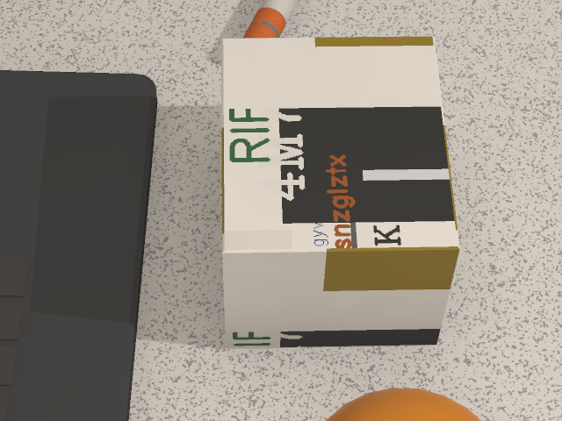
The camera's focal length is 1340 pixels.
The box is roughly 8.2cm across.
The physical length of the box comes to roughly 11.9cm.
